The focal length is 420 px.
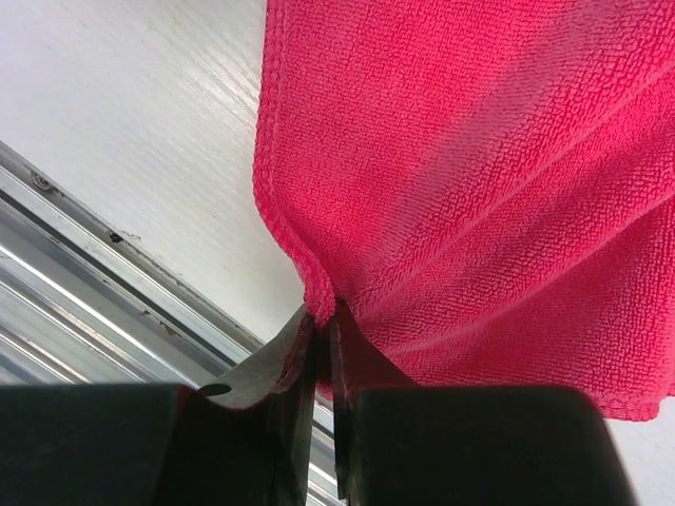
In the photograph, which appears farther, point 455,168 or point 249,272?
point 249,272

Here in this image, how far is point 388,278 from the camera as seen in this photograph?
12.9 cm

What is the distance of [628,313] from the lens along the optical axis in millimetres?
120

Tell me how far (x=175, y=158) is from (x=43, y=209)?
0.193ft

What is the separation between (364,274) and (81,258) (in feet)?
0.359

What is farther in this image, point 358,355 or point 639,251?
point 639,251

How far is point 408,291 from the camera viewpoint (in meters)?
0.132

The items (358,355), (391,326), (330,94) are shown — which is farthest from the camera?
(391,326)

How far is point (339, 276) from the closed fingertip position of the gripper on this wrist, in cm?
2.0

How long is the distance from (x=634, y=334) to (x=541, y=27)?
0.089 metres

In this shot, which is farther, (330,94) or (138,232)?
(138,232)

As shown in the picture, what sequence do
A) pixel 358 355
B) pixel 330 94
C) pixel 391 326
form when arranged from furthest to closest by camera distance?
pixel 391 326 → pixel 330 94 → pixel 358 355

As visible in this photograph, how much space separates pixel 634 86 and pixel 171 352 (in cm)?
17.7

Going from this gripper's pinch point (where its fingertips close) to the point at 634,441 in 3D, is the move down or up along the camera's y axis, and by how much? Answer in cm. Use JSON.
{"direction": "down", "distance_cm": 4.9}

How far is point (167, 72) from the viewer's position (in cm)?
12.2

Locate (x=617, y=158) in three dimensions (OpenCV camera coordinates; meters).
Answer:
(0.076, -0.027, 0.112)

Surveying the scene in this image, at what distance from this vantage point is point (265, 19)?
0.111 meters

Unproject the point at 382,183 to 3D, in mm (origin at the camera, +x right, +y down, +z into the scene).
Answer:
(13, -21, 125)

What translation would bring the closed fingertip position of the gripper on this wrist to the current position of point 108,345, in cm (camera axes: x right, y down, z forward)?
(-9.2, 1.8, 2.4)

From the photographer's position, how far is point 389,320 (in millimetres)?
136

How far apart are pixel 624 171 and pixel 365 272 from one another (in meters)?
0.077

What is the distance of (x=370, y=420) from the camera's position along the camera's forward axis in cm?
3.2

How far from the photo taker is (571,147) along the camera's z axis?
0.111 m

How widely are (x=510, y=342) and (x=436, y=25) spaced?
0.319 ft

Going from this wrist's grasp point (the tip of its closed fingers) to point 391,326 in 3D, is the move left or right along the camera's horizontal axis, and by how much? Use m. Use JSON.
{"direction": "right", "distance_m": 0.022}

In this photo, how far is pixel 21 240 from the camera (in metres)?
0.154

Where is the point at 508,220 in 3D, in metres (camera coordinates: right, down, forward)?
(0.050, -0.010, 0.123)
